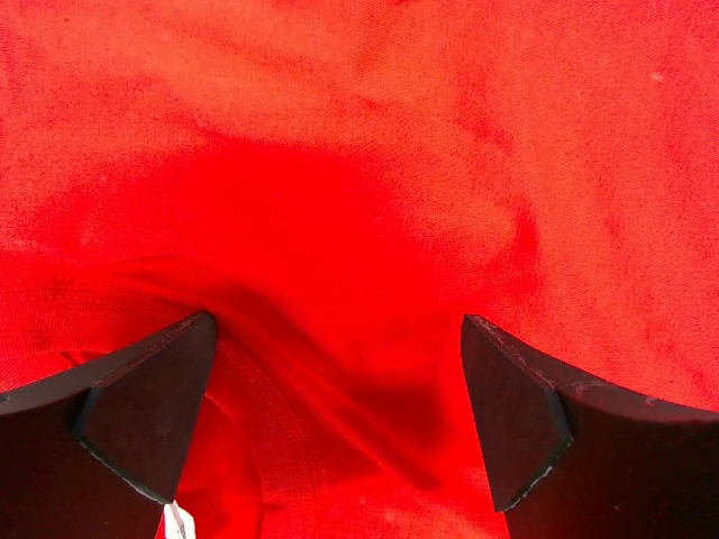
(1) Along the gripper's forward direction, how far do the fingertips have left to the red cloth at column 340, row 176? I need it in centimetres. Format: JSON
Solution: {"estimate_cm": 2.6}
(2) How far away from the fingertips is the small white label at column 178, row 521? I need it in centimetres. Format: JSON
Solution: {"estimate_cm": 8.2}
